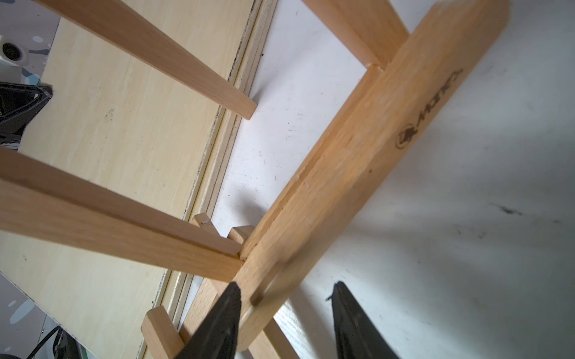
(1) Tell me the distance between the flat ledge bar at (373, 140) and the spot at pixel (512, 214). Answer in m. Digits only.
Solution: 0.08
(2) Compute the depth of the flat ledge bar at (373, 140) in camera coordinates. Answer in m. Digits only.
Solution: 0.09
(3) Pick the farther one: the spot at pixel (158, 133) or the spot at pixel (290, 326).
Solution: spot at pixel (158, 133)
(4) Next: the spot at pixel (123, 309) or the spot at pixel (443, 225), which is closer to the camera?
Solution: spot at pixel (443, 225)
